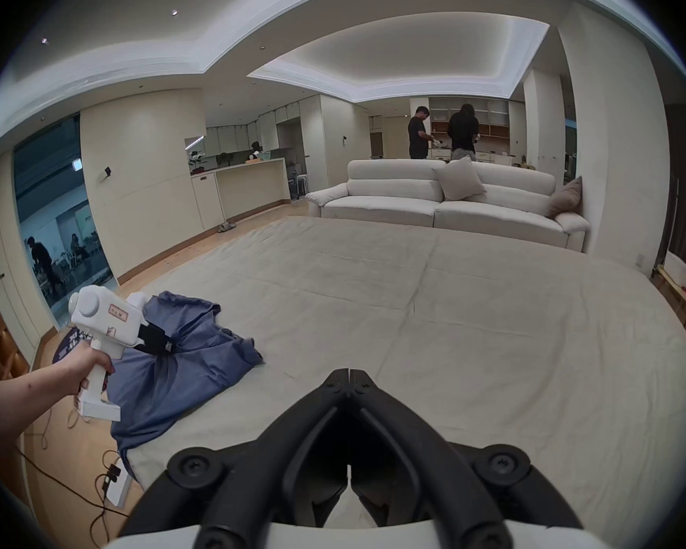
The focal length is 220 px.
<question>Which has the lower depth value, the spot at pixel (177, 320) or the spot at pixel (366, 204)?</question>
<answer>spot at pixel (177, 320)</answer>
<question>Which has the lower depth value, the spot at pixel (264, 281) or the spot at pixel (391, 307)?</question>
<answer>spot at pixel (391, 307)</answer>
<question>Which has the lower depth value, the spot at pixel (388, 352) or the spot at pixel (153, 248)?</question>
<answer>spot at pixel (388, 352)</answer>
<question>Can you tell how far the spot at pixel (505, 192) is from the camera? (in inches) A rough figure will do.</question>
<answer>67</answer>
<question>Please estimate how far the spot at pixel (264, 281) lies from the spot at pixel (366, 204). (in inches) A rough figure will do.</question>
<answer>67</answer>
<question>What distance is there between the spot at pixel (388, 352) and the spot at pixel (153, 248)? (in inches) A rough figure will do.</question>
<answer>132</answer>
